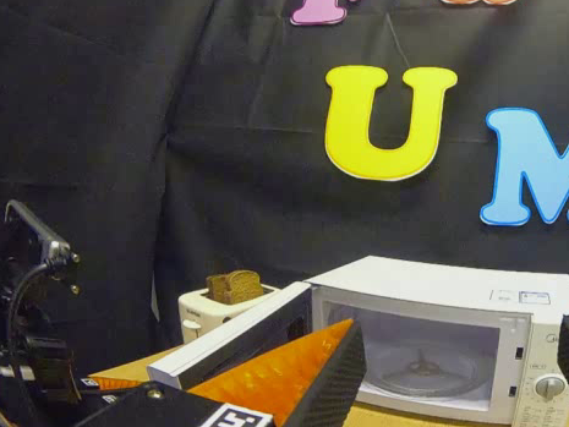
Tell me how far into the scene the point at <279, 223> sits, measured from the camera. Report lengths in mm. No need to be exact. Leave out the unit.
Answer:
1039
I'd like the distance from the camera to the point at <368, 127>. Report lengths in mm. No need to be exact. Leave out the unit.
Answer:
921
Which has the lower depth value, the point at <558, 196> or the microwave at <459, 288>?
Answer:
microwave at <459, 288>
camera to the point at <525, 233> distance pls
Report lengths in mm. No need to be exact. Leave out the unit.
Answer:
742
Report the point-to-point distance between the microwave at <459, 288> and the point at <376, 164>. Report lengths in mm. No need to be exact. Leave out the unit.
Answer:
449
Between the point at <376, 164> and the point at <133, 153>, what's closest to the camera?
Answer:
point at <376, 164>
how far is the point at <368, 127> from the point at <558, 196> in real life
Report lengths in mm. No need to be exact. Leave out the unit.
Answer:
491
